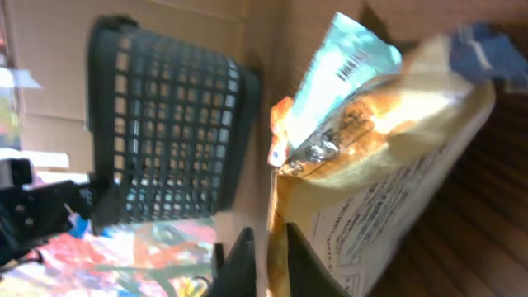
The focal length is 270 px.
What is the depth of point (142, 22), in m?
0.75
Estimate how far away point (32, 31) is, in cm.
70.9
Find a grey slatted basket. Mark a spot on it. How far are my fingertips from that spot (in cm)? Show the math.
Where the fingertips would meet: pixel (261, 245), depth ≈ 9.5 cm
Grey slatted basket: pixel (173, 95), depth ≈ 45.7 cm
Ahead = object depth - fingertip depth = 45.7 - 9.5 = 36.2 cm
Right of the fingertips ≈ -15.0 cm
Down from the fingertips ≈ -12.4 cm
Straight-line distance = √(ahead² + right² + down²) = √(36.2² + (-15.0)² + (-12.4)²) = 41.1 cm
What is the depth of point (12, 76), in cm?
73.9
